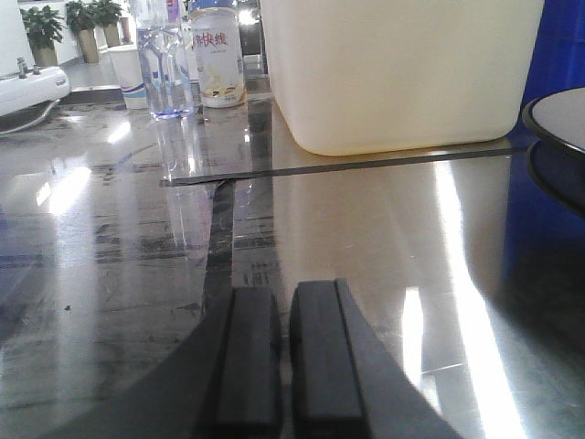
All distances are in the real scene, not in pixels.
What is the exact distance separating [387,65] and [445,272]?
18.7cm

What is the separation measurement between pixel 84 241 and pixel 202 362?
0.834ft

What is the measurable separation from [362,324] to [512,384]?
124mm

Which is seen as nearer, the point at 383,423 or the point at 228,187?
the point at 383,423

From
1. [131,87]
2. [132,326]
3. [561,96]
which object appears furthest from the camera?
[131,87]

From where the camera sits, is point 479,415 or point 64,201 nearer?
point 479,415

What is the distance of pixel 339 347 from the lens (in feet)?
0.275

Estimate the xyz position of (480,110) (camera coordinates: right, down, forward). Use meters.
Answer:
(0.170, -0.080, 0.399)

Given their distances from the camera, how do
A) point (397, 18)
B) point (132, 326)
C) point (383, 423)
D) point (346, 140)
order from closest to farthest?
point (383, 423), point (132, 326), point (397, 18), point (346, 140)

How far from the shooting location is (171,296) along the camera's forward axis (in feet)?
0.800

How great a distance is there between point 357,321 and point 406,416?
0.088 ft

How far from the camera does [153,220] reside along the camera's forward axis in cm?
32.6

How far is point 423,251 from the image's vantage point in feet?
0.880

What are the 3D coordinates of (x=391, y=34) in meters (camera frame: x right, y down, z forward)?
(0.081, -0.129, 0.351)

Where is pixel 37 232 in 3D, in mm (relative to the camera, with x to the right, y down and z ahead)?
(-175, 22, 320)

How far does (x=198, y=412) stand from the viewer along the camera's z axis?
6.6cm

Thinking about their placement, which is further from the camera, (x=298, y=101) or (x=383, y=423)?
(x=298, y=101)

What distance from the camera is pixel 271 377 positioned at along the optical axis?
0.080 metres

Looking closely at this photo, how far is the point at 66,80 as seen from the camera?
615 mm

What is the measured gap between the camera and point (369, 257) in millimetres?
265

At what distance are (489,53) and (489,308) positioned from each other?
0.242 metres

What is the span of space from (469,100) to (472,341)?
25.4 centimetres

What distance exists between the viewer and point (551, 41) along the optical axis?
468 millimetres
